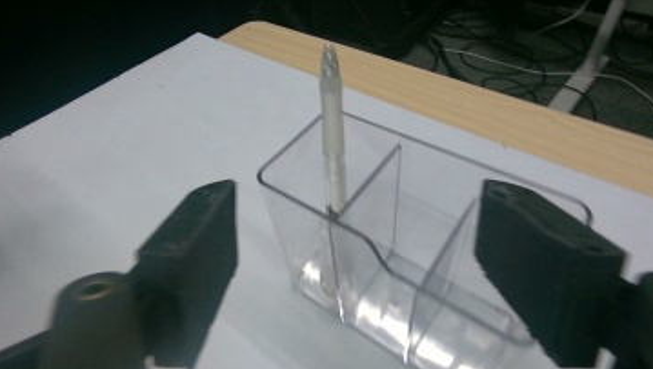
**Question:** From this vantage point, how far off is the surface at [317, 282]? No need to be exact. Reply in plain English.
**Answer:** The surface at [317, 282] sits 219 millimeters from the camera.

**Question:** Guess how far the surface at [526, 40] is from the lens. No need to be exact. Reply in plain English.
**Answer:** The photo places the surface at [526, 40] at a depth of 1613 millimeters.

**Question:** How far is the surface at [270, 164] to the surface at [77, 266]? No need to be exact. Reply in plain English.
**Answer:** A string stretched from the surface at [270, 164] to the surface at [77, 266] would measure 190 millimeters.

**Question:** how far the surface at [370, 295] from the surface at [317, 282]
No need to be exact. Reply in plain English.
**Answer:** The actual distance between the surface at [370, 295] and the surface at [317, 282] is close to 42 millimeters.

